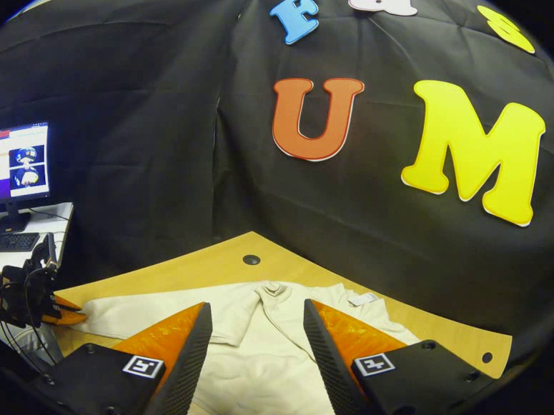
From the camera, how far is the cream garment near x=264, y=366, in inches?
12.2 in.
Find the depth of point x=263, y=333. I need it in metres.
0.389 m.
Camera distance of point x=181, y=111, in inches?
31.5 in.
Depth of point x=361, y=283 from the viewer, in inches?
24.3 in.
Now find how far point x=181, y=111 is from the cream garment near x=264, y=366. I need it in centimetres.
98.2 cm.
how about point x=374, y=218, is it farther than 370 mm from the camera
Yes.
